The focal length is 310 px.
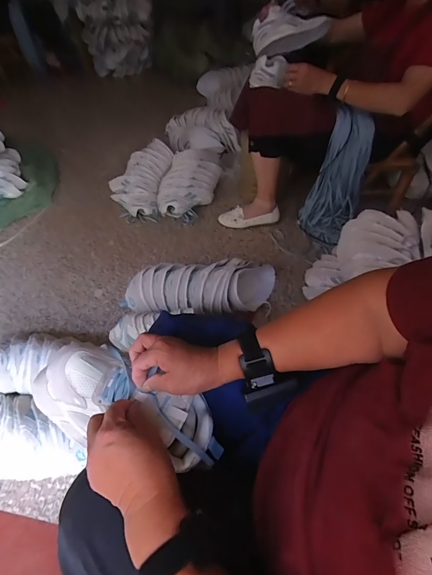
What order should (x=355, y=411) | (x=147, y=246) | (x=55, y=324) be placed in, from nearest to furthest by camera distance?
(x=355, y=411)
(x=55, y=324)
(x=147, y=246)

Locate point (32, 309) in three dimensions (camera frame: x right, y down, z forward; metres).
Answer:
(-0.622, 0.075, 1.027)

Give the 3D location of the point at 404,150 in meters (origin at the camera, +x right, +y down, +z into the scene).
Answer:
(0.600, -0.440, 1.027)

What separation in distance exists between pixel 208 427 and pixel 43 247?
1.099m

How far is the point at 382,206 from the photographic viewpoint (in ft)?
3.856

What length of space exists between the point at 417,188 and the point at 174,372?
130.8 cm

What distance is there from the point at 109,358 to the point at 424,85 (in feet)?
3.331

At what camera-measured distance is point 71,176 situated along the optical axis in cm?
148.9

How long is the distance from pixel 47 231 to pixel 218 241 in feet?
2.348

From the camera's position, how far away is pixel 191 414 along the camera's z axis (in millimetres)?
427

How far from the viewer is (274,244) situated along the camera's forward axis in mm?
1180

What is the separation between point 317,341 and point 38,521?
2.494 feet

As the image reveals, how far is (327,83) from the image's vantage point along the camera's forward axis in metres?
0.868

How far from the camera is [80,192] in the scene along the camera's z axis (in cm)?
143.0

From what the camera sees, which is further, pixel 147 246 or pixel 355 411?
pixel 147 246

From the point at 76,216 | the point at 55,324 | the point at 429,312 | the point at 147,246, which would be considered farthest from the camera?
the point at 76,216

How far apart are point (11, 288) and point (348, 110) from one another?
48.09 inches

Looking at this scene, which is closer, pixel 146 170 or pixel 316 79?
pixel 316 79

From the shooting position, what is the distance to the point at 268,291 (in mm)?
1027

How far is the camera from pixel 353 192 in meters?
1.103

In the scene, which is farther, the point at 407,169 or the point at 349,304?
the point at 407,169

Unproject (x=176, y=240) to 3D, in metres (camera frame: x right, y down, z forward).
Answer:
(-0.156, -0.185, 1.219)

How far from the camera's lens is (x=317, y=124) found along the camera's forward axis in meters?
0.997
